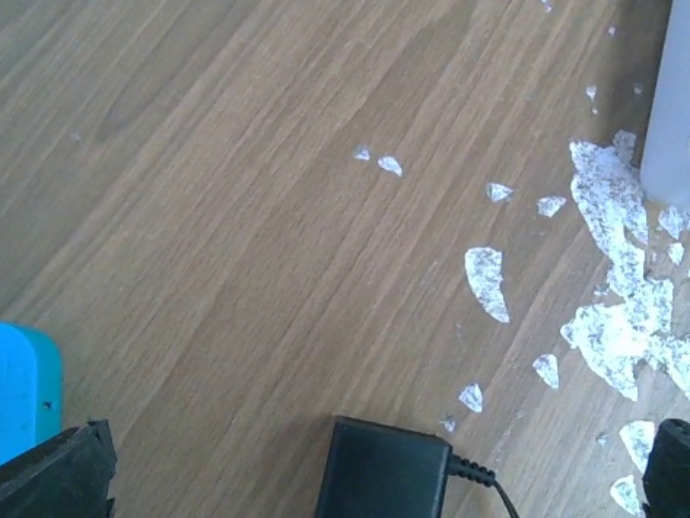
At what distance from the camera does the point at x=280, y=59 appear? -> Approximately 21 cm.
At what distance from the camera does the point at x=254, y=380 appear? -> Approximately 19 cm.
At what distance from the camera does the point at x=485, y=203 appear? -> Approximately 20 cm.
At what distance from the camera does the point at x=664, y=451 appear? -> Approximately 9 cm.
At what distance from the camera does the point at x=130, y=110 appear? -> Approximately 20 cm.
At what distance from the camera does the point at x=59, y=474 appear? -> Approximately 8 cm.
